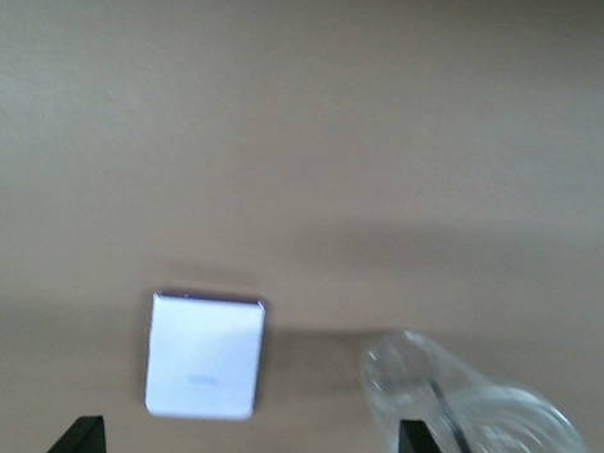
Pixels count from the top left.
Q1. how wide the phone is in cm?
A1. 7.9

Q2. Tell me the distance from the viewpoint to the phone. (in cm)
A2. 34.8

